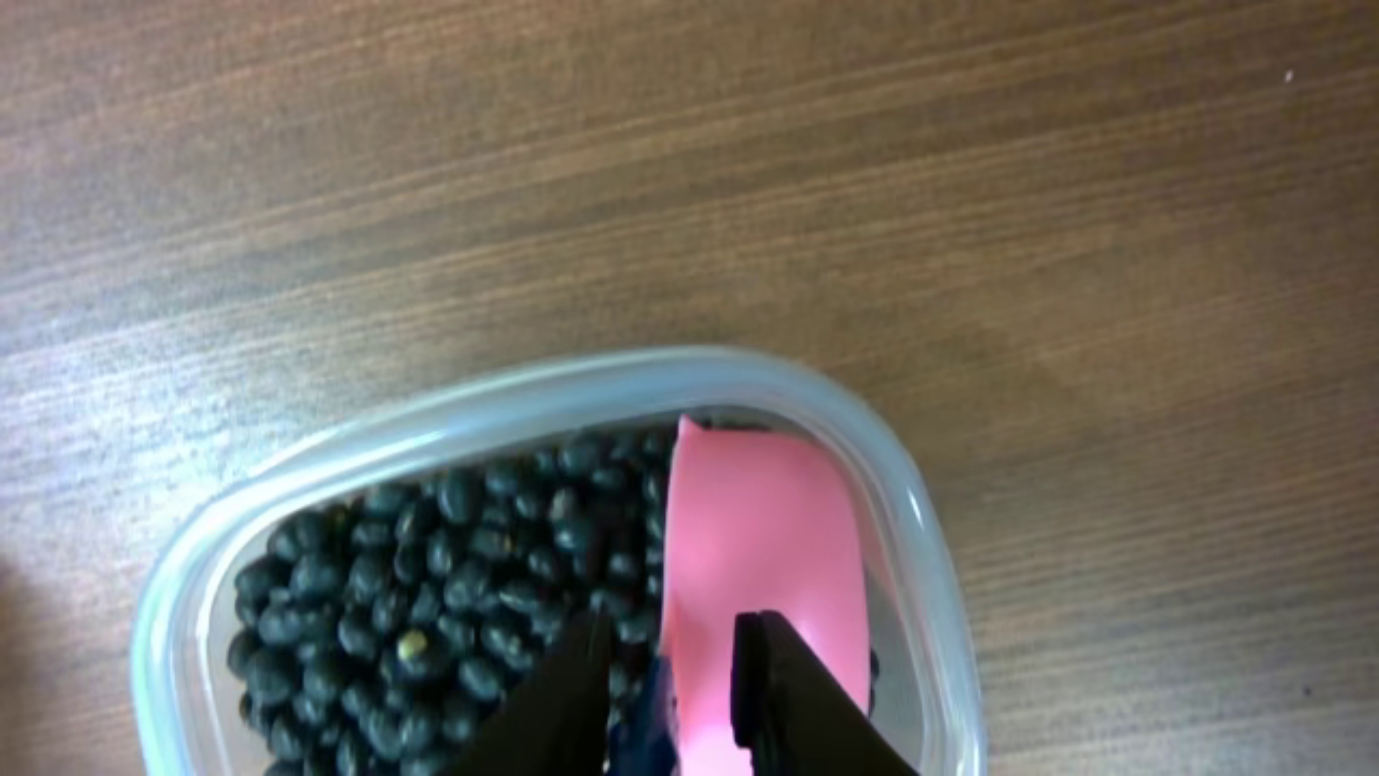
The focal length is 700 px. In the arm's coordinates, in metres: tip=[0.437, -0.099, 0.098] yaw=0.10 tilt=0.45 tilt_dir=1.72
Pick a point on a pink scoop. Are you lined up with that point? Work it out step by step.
Pink scoop: at (763, 552)
Spot straight below the gripper: (686, 583)
Offset right in the picture ≈ 0.015 m
Offset up in the picture ≈ 0.006 m
Picture right, in the arm's axes = (cos(yaw), sin(yaw)) = (cos(0.10), sin(0.10)) = (0.995, 0.100)
Picture up, in the arm's axes = (-sin(yaw), cos(yaw)) = (-0.100, 0.995)
Move = offset right · picture right + offset up · picture up = 0.015 · (0.995, 0.100) + 0.006 · (-0.100, 0.995) = (0.014, 0.007) m
Target = tip + move = (0.437, -0.099) + (0.014, 0.007) = (0.451, -0.092) m
Distance to move = √(0.014² + 0.007²) = 0.016 m
Lined up (within 0.02 m)? 0.016 < 0.02, so yes
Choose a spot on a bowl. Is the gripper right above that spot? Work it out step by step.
Bowl: at (520, 408)
Spot straight below the gripper: (686, 583)
Offset right in the picture ≈ -0.031 m
Offset up in the picture ≈ 0.031 m
Picture right, in the arm's axes = (cos(yaw), sin(yaw)) = (cos(0.10), sin(0.10)) = (0.995, 0.100)
Picture up, in the arm's axes = (-sin(yaw), cos(yaw)) = (-0.100, 0.995)
Move = offset right · picture right + offset up · picture up = -0.031 · (0.995, 0.100) + 0.031 · (-0.100, 0.995) = (-0.034, 0.028) m
Target = tip + move = (0.437, -0.099) + (-0.034, 0.028) = (0.403, -0.071) m
Distance to move = √((-0.034)² + 0.028²) = 0.044 m
Lined up (within 0.02 m)? 0.044 ≥ 0.02, so no
